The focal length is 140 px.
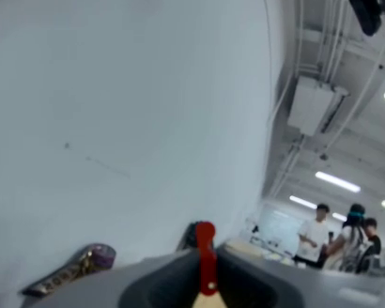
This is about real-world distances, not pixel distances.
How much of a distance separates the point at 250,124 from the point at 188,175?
25.21 inches

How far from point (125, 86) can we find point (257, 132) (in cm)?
112.9

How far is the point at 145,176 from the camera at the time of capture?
0.311 metres

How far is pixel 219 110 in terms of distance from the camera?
1.658 feet

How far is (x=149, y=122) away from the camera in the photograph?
288mm

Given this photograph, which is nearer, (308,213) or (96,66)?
(96,66)

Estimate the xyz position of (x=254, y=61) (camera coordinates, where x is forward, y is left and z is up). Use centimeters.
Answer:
(67.6, -32.0, 51.3)

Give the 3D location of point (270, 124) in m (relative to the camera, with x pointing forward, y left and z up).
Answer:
(1.585, -0.926, 0.387)

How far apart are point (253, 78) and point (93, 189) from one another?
0.868 meters

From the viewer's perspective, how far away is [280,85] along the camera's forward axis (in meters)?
1.534

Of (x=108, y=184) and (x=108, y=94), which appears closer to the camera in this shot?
(x=108, y=94)

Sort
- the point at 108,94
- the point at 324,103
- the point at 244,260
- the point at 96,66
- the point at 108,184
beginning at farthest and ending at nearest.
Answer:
the point at 324,103, the point at 108,184, the point at 108,94, the point at 96,66, the point at 244,260

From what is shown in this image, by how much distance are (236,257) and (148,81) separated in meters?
0.299

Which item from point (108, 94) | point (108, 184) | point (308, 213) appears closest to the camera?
point (108, 94)

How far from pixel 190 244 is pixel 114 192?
0.409 meters

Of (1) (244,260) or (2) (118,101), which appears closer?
(1) (244,260)

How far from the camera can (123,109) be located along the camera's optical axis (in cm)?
23.6

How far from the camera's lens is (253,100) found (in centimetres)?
82.1

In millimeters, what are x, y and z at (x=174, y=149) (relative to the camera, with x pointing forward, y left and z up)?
(368, 47, 14)

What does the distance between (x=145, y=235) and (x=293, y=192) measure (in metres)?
6.058

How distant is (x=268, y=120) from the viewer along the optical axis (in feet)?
4.638

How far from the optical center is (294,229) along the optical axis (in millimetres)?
4218

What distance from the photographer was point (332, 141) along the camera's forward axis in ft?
6.082
